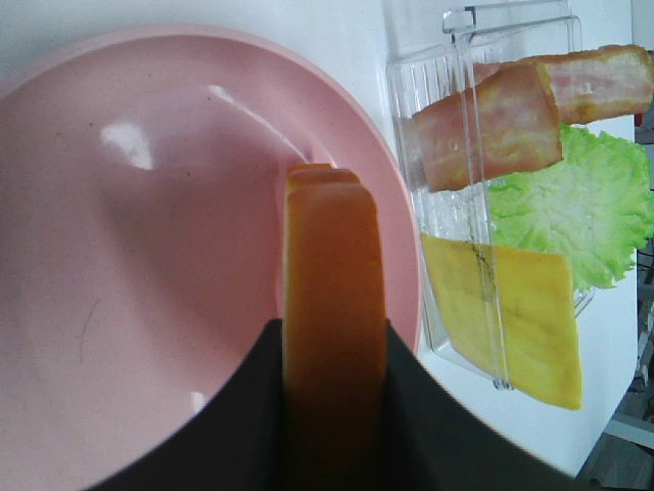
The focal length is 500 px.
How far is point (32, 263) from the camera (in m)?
0.152
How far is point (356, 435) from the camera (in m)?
0.083
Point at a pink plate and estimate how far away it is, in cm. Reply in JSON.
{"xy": [148, 138], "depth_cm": 17.3}
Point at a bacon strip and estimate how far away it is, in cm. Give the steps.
Pixel: (518, 115)
Opposite edges: (477, 86), (499, 175)
Apparent span = √((499 − 477)² + (175 − 86)²) = 92 px
Actual span ≈ 4.2 cm
Depth = focal length × actual span / apparent span = 500 × 4.2 / 92 = 22.8 cm
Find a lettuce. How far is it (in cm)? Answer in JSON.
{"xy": [585, 209], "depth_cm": 34.7}
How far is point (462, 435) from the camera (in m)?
0.072
